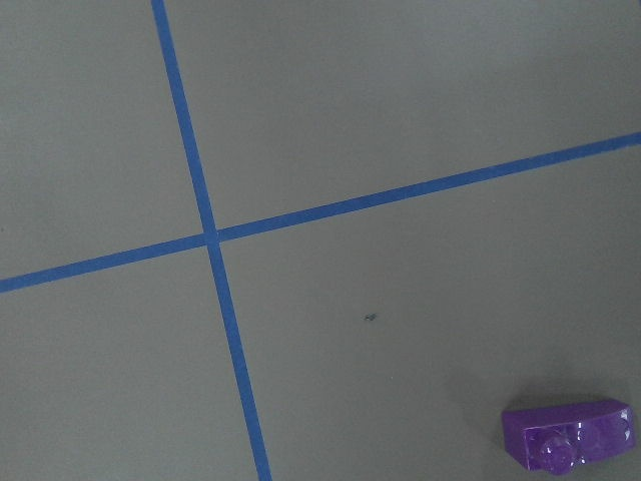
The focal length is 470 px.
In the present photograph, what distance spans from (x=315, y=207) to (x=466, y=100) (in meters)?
0.152

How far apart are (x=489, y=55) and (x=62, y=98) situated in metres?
0.348

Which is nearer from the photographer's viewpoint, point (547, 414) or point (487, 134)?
point (547, 414)

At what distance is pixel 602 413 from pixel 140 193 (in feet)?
1.274

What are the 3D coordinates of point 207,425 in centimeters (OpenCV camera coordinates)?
(-8.8, 14.1, 36.2)

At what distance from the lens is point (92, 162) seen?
0.370m

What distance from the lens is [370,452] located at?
0.364 meters

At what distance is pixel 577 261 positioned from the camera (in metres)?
0.377

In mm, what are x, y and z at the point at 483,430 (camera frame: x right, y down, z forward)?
(128, 148, 368)

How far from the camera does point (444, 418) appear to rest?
36.8cm

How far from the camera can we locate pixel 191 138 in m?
0.373

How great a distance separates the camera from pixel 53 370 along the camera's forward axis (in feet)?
1.183

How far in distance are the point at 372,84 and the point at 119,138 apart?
20.7 centimetres

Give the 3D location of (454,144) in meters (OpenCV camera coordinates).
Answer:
(0.108, -0.080, 0.379)

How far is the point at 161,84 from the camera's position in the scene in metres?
0.375

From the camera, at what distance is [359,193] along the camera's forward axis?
375 mm

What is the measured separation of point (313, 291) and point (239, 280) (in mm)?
59

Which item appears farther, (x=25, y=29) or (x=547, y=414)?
(x=25, y=29)

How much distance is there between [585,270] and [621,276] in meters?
0.030

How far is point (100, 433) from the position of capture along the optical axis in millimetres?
359
